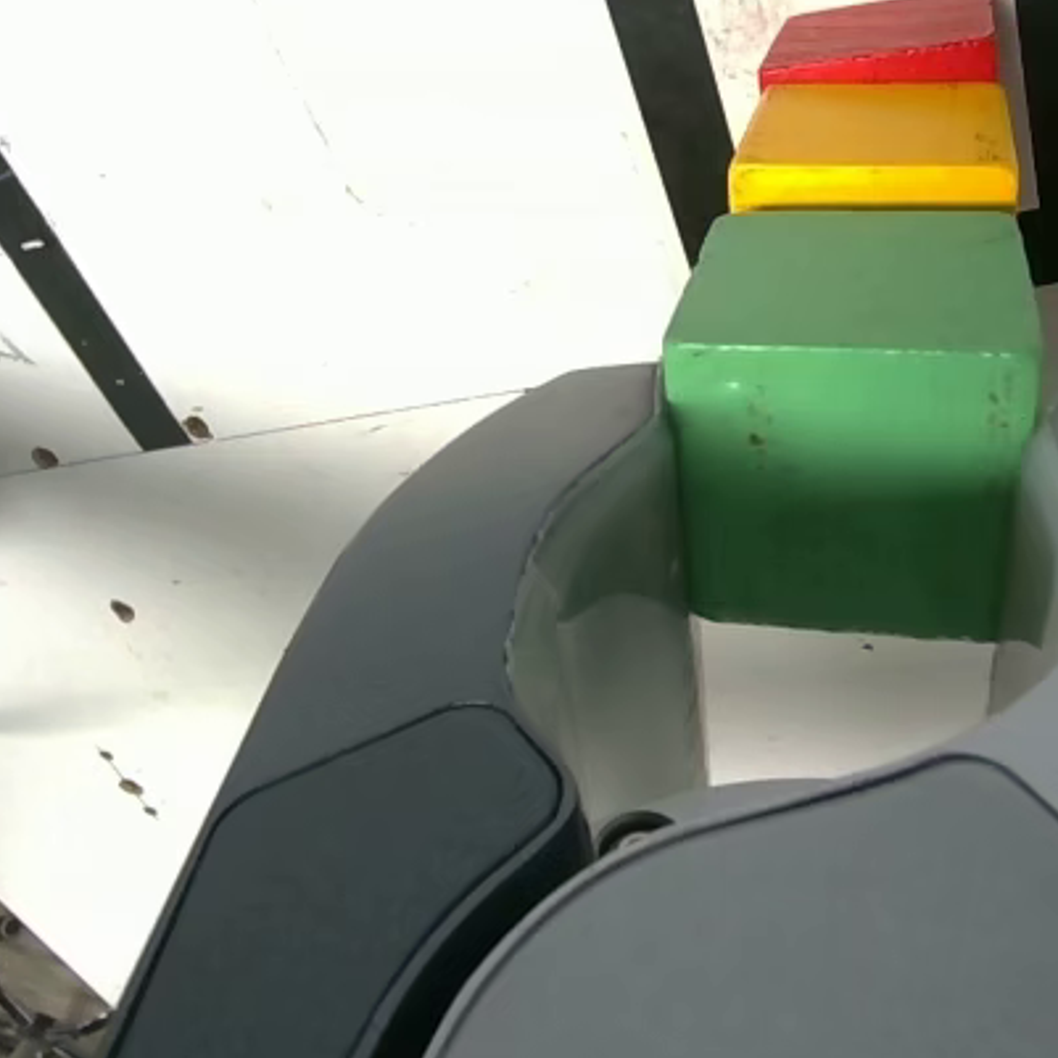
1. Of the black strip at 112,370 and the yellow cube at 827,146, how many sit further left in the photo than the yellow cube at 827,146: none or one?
One
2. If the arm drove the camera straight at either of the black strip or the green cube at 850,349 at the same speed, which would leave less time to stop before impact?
The green cube
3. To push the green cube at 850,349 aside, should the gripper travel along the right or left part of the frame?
Right
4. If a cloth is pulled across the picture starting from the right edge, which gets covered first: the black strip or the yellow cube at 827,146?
The yellow cube
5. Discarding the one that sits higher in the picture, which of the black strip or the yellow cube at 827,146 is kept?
The black strip
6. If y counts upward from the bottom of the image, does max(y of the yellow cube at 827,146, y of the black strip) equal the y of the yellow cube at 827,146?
Yes
